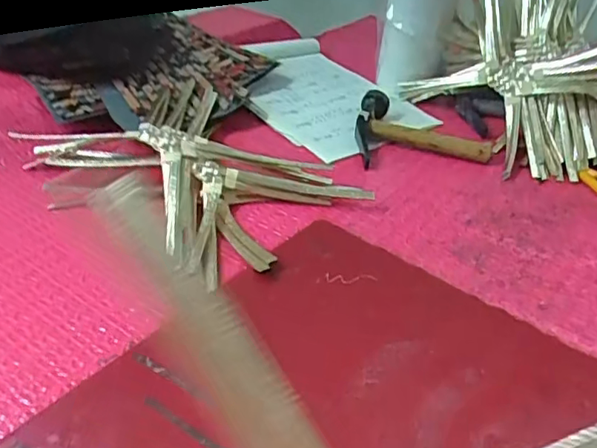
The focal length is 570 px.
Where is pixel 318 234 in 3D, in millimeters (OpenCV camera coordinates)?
(17, 9, 475)

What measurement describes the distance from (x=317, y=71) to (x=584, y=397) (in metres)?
0.575

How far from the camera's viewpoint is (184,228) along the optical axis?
1.559 ft

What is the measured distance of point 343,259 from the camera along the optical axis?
0.449 metres

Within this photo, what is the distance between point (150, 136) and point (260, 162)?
0.350ft

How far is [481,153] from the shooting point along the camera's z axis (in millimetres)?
622

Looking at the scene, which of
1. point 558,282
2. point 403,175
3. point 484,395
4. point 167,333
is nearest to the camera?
point 484,395

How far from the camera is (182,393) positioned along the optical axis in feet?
1.143

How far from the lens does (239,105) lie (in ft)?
2.189

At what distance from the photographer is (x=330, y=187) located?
21.95 inches

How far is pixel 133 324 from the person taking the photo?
0.414 metres

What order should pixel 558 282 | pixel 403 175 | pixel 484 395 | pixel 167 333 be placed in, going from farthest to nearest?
pixel 403 175, pixel 558 282, pixel 167 333, pixel 484 395

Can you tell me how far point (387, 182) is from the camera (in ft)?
1.896

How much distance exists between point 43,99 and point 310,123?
0.291 m

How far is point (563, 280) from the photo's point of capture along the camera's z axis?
0.477 metres

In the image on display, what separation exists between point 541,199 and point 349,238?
0.228 m

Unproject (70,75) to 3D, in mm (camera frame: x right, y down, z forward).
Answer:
(-253, -166, 654)

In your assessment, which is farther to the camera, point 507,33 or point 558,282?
point 507,33

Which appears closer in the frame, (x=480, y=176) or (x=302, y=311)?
(x=302, y=311)

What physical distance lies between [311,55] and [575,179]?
1.308 feet

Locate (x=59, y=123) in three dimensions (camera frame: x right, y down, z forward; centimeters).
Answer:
(-24.8, -10.5, 61.2)

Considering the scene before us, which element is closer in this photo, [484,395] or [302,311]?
[484,395]

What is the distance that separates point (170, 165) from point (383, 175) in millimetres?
212
